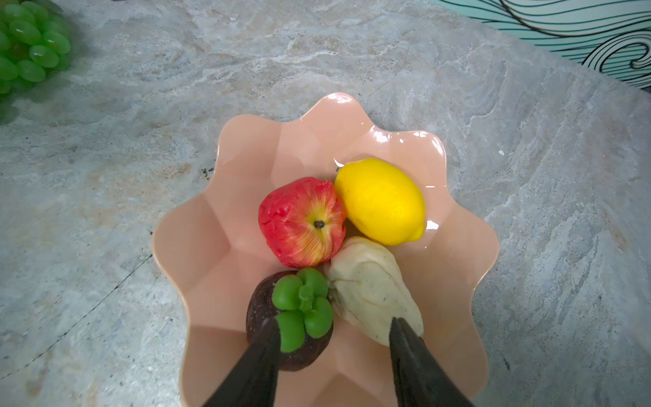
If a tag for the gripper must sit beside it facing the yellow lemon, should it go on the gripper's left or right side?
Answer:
right
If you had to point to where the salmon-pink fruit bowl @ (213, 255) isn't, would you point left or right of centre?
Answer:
right
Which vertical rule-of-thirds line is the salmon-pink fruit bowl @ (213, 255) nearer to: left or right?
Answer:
left
